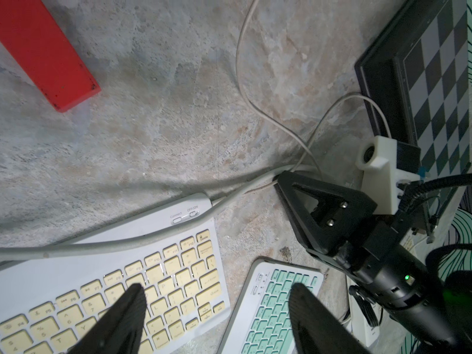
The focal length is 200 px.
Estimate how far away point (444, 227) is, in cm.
54.5
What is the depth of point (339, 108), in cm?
25.9
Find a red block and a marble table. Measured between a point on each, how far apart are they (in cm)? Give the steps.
Red block: at (37, 52), depth ≈ 11.3 cm
Marble table: at (151, 122), depth ≈ 16.0 cm
Difference across the image ≈ 5.5 cm
Depth difference = 16.0 - 11.3 = 4.7 cm
Distance = √(difference across the image² + depth difference²) = √(5.5² + 4.7²) = 7.2 cm
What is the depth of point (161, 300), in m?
0.193
